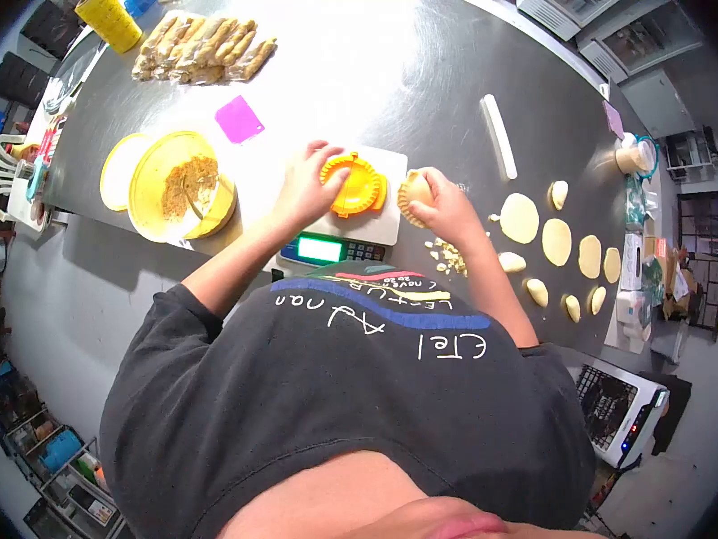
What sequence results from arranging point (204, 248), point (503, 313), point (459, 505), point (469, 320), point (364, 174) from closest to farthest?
1. point (459, 505)
2. point (469, 320)
3. point (503, 313)
4. point (364, 174)
5. point (204, 248)

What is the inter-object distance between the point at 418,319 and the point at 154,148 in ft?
1.621

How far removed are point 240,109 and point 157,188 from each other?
9.33 inches

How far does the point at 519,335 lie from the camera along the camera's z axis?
1.062 ft

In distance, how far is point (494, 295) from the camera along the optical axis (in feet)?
1.054

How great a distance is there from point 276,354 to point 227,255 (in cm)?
19.1

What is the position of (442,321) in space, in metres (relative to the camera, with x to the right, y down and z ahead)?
(0.069, 0.043, 0.218)

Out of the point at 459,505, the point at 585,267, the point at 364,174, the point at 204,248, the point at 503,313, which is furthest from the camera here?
the point at 585,267

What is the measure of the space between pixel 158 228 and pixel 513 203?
751mm

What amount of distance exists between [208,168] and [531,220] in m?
0.733

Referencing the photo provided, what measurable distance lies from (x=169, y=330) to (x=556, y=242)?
0.810 m

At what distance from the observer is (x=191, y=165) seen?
450 mm

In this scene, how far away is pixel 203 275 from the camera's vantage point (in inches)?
11.88

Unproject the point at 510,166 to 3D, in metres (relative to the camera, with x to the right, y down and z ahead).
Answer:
(0.363, -0.249, 0.557)

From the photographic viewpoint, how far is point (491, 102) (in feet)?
1.764

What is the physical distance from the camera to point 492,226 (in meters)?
0.572

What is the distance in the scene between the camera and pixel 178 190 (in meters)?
0.452

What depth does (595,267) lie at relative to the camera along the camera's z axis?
618mm

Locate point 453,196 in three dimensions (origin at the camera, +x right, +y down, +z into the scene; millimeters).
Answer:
(118, -91, 323)

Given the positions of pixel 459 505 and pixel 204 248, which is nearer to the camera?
pixel 459 505

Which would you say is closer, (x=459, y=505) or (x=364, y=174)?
(x=459, y=505)

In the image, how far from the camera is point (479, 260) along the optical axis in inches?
12.65
